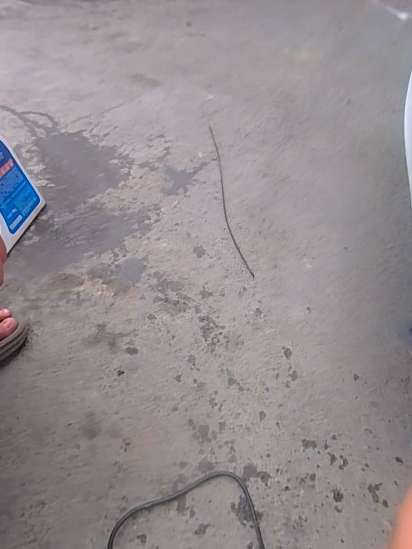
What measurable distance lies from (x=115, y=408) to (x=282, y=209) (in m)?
0.583

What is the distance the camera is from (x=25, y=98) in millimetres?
1149

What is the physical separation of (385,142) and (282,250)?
19.52 inches

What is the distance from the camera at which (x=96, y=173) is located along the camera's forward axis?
85.6 centimetres

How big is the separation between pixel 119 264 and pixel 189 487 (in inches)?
17.51

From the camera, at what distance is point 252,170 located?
83.1cm

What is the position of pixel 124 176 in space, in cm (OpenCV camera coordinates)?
(-23.6, -28.4, 85.0)

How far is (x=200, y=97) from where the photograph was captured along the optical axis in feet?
3.333

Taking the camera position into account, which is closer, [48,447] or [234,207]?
[48,447]

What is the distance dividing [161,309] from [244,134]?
61.6 cm

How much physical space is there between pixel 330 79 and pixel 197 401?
1076 mm

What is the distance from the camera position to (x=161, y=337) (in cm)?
57.5

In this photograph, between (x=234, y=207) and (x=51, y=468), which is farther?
(x=234, y=207)

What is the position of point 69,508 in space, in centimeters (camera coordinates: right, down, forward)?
(-19.8, 33.8, 42.5)

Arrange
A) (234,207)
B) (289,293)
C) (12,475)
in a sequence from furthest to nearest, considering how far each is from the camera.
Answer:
(234,207), (289,293), (12,475)

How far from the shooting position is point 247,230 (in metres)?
0.724

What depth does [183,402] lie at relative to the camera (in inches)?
19.99

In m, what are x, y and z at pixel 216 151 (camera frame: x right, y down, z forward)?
(0.032, -0.367, 0.880)

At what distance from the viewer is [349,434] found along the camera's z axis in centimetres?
48.8

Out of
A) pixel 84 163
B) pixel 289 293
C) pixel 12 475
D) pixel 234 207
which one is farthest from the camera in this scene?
pixel 84 163

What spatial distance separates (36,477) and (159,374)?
23.0 cm

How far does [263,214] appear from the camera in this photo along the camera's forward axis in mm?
746

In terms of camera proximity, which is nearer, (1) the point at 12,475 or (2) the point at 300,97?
(1) the point at 12,475
